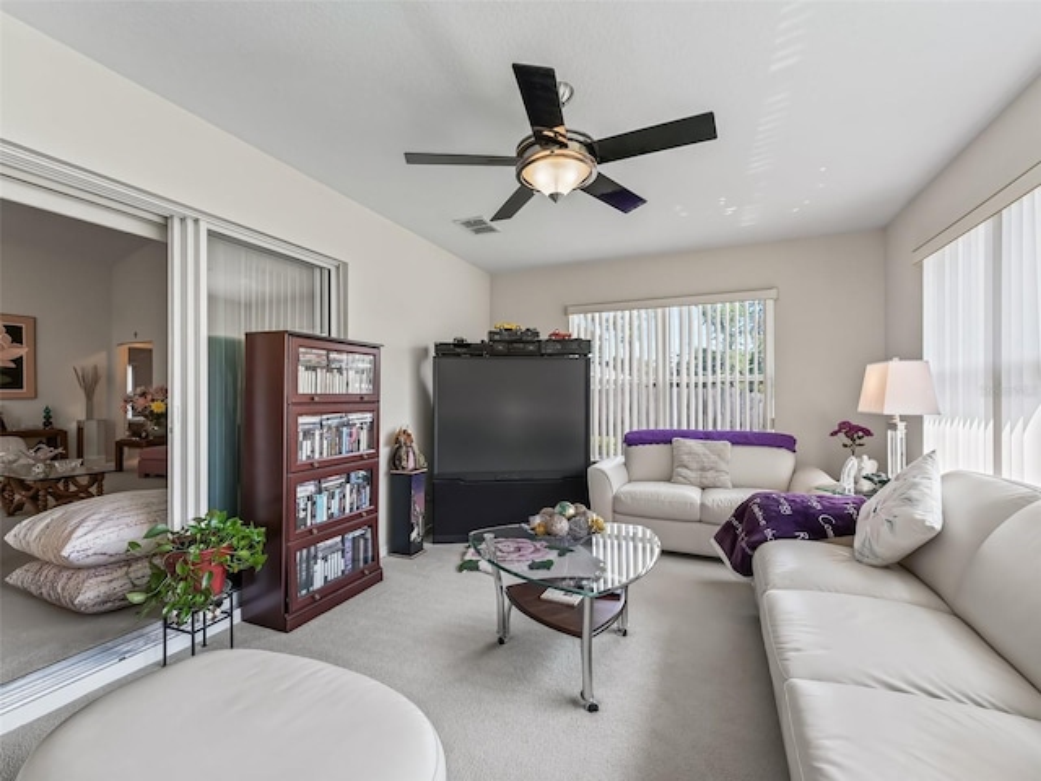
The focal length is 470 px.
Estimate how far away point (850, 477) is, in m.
2.994
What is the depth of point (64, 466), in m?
2.901
